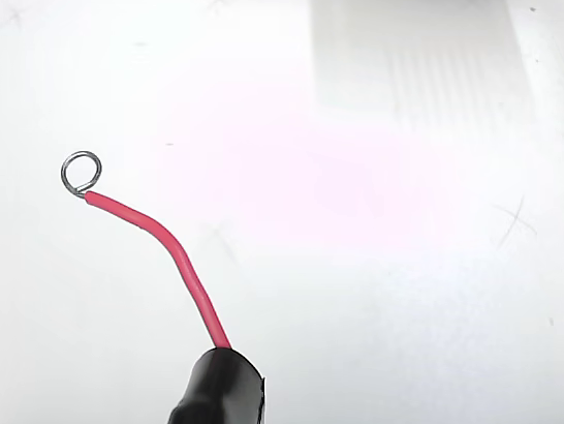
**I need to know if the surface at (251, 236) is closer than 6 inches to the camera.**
No

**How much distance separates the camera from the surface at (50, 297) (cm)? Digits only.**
25.2

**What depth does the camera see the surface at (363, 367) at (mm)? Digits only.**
234

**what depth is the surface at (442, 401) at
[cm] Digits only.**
22.6

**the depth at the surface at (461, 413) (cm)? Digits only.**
22.4

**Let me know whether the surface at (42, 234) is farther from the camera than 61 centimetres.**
No

